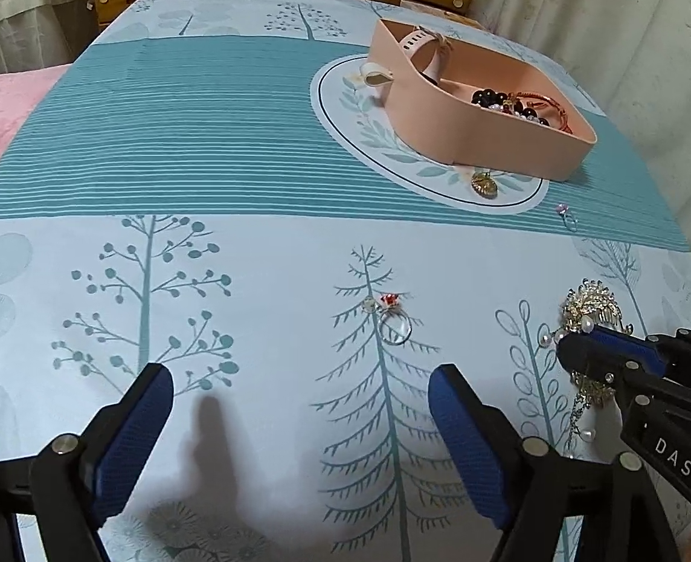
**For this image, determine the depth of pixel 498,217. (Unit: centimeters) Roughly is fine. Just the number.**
22

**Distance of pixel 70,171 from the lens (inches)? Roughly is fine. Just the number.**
7

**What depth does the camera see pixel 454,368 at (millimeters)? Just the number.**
112

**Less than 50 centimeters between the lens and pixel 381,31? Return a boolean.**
True

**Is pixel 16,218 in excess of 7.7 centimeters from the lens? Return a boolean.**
True

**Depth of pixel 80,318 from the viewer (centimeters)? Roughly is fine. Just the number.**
13

